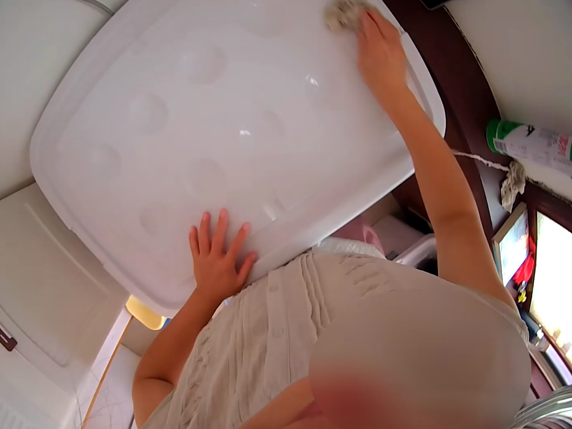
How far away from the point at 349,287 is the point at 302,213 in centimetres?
17.6

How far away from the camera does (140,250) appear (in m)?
0.434

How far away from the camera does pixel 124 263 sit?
0.443m

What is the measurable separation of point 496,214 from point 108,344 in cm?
181.8

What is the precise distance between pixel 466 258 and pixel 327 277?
19.1 centimetres

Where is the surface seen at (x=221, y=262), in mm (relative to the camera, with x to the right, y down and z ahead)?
(-113, 84, 427)

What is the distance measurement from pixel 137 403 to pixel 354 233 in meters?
0.603

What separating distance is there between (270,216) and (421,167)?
0.266 m

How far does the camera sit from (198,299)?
0.428 meters

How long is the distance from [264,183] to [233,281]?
0.184 metres

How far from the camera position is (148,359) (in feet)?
1.045

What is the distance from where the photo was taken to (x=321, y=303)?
296 mm

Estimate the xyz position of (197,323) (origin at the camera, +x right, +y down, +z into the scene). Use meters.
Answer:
(-0.159, 0.198, 0.404)

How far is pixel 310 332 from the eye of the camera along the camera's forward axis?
25.6cm

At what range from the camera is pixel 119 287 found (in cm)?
50.2

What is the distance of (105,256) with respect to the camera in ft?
1.421

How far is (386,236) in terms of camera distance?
126.1 centimetres

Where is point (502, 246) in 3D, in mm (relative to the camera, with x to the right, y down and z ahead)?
(610, 82, 495)
